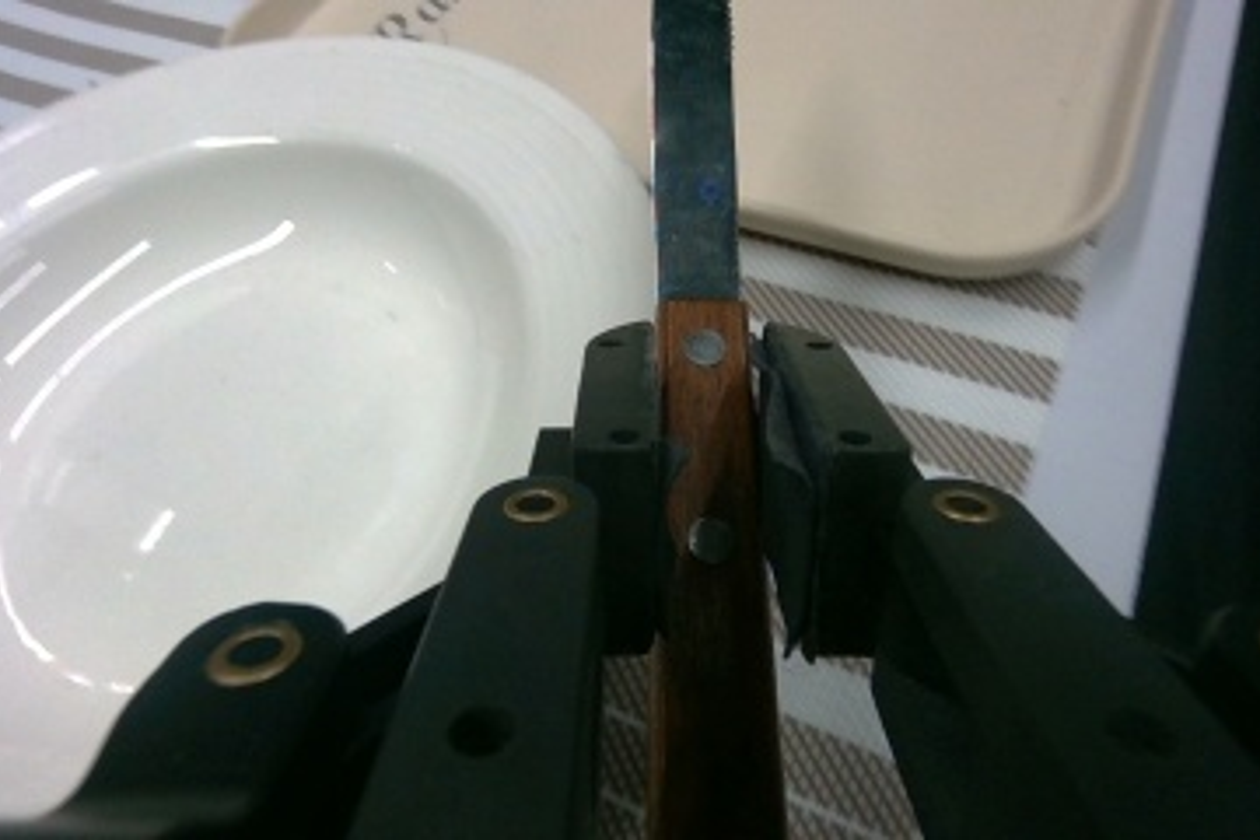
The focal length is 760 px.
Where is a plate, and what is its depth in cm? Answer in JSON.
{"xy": [278, 267], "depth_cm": 19.5}
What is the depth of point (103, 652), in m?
0.15
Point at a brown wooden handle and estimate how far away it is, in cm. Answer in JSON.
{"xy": [712, 726], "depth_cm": 8.5}
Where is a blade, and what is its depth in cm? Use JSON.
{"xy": [680, 64], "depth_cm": 12.6}
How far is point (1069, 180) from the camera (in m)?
0.18
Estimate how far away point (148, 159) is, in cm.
19.5
